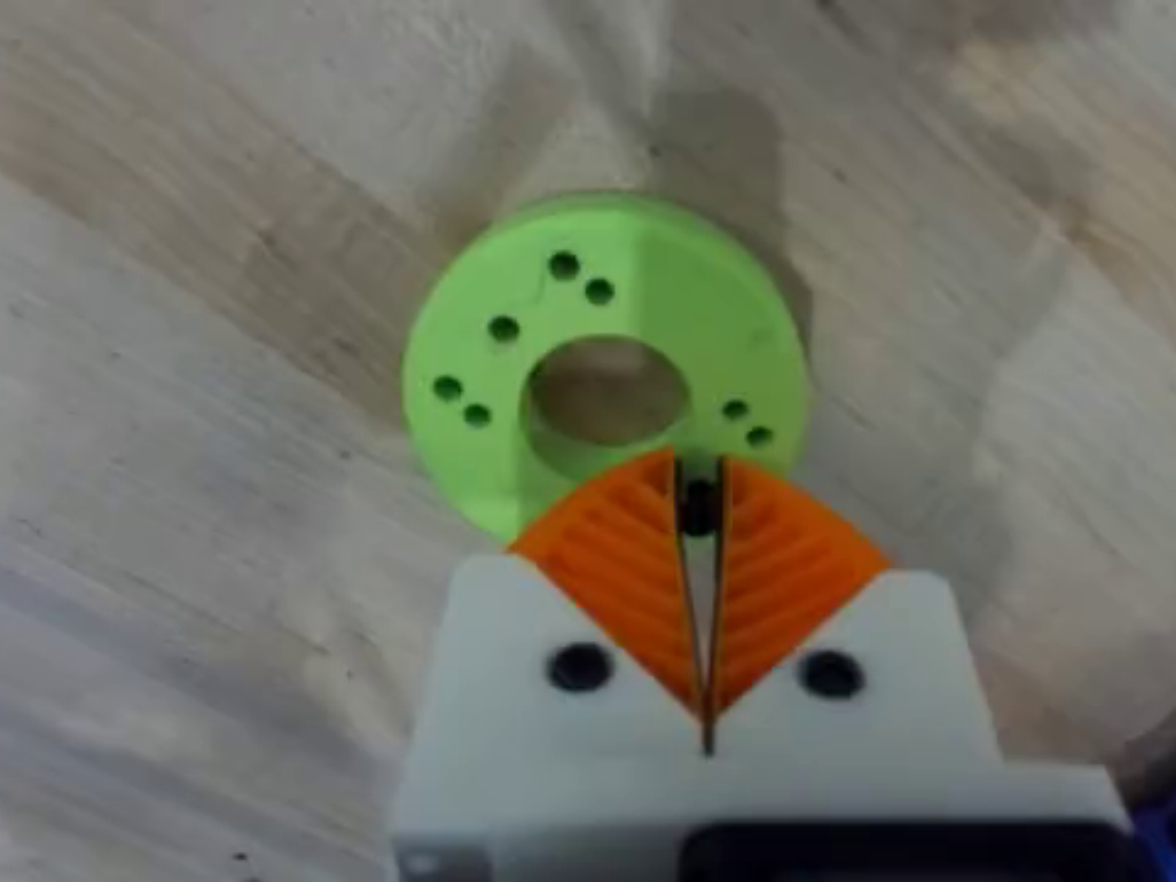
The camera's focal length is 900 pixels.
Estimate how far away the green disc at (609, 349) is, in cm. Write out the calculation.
Actual size ≈ 8.3 cm
Edge pixels: (405, 402), (783, 305)
Apparent size = sqrt((783 - 405)^2 + (402 - 305)^2) = 390 px
Distance = focal length * actual size / apparent size = 900 * 8.3 / 390 = 19.2 cm
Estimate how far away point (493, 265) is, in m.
0.178
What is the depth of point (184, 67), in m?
0.178
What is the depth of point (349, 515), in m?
0.229
